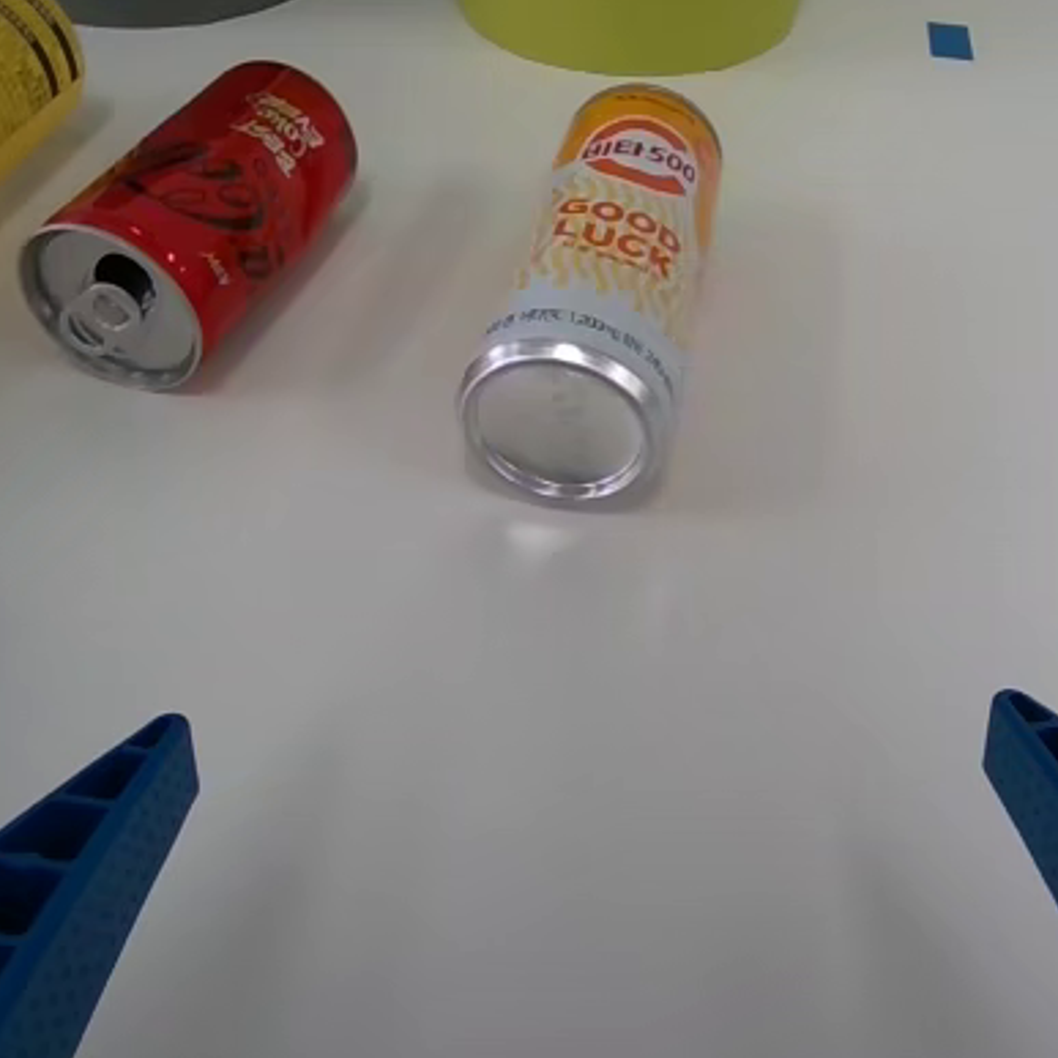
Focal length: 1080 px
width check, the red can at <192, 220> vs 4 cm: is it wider Yes.
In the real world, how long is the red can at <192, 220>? 11.1 cm.
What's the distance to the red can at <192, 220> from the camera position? 27.9 cm.
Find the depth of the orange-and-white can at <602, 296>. 25.1 cm.
